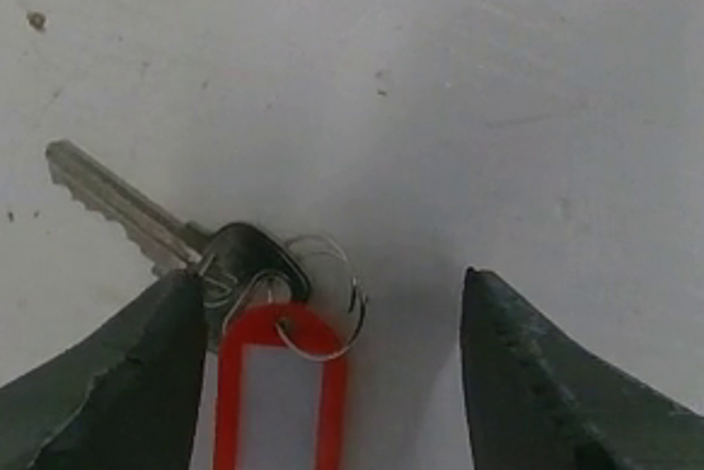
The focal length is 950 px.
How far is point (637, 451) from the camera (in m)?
0.079
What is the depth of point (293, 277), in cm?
15.9
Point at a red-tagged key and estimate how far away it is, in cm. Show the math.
Position in the image: (277, 396)
Edges: (217, 429), (342, 437)
Apparent size = √((342 - 217)² + (437 - 429)²) = 125 px
True size ≈ 2.2 cm
Distance = focal length · true size / apparent size = 950 · 2.2 / 125 = 16.7 cm
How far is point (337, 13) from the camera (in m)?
0.152
